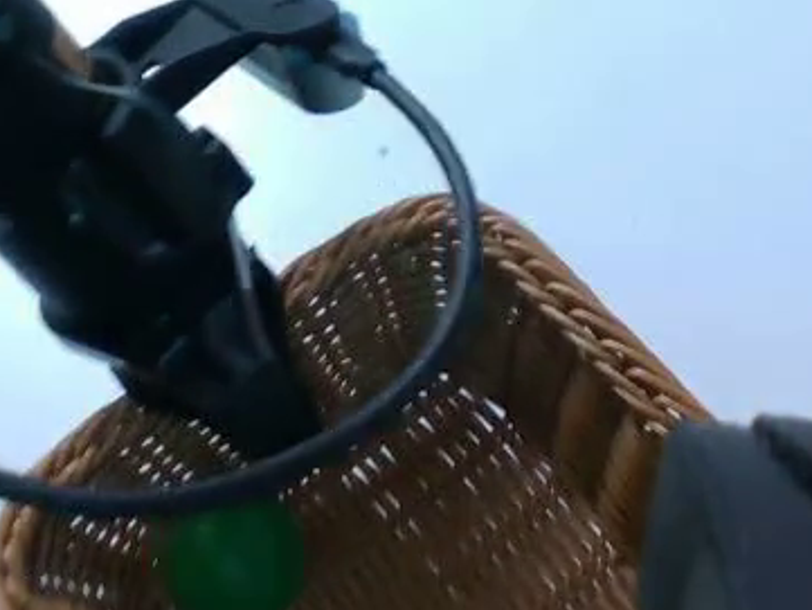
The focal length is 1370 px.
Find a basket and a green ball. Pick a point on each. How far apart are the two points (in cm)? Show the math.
Basket: at (484, 525), depth ~ 50.8 cm
Green ball: at (235, 563), depth ~ 46.7 cm
Difference across the image ~ 9.2 cm
Depth difference = 50.8 - 46.7 = 4.1 cm
Total distance = sqrt(difference across the image**2 + depth difference**2) = sqrt(9.2**2 + 4.1**2) = 10.1 cm
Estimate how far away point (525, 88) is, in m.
0.627
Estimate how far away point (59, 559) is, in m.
0.451
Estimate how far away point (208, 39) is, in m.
0.385
